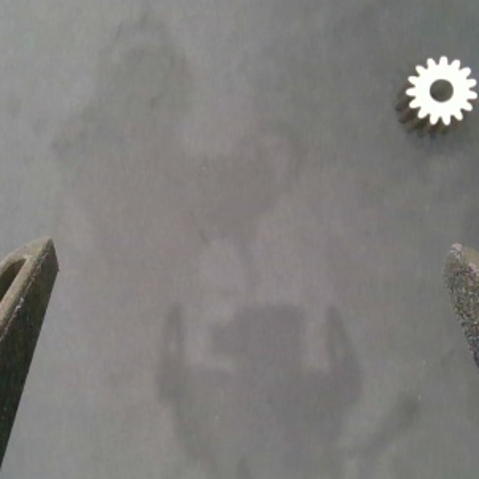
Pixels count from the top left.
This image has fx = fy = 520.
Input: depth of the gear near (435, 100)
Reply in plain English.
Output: Maybe 33.0 cm.
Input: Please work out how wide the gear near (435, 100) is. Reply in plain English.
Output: It measures about 4.3 cm.
